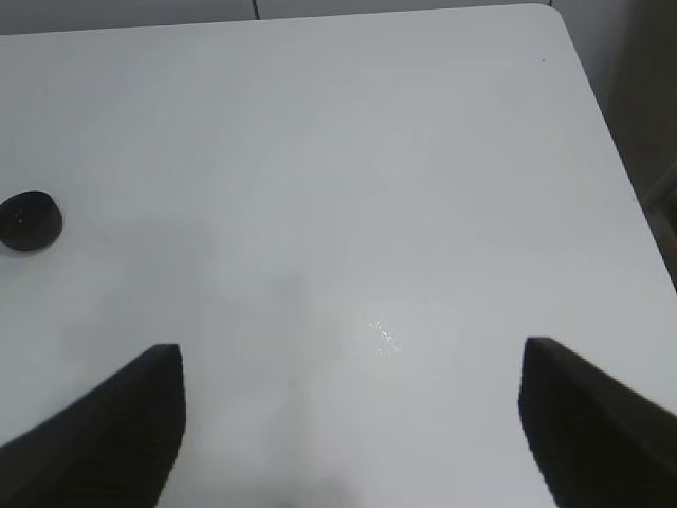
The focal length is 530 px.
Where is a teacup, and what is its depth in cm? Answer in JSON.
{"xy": [29, 219], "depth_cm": 42.3}
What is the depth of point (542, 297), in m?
0.396
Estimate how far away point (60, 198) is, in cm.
45.7
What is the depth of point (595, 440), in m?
0.089
